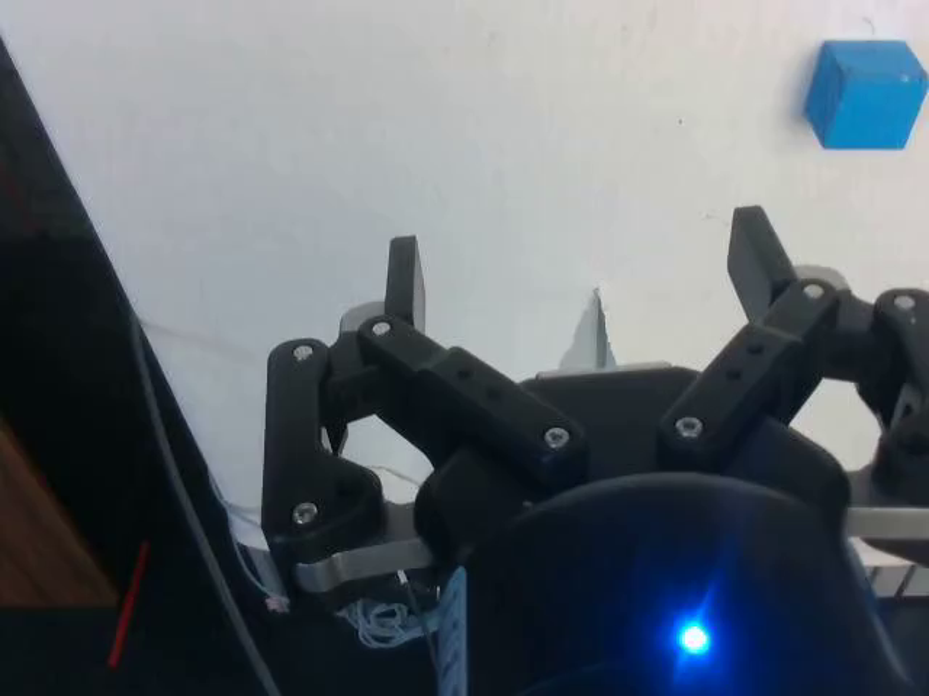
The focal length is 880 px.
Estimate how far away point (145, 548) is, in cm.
120.8
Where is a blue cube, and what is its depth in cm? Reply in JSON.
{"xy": [867, 93], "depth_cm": 52.0}
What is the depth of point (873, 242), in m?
0.662
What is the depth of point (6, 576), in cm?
112.1
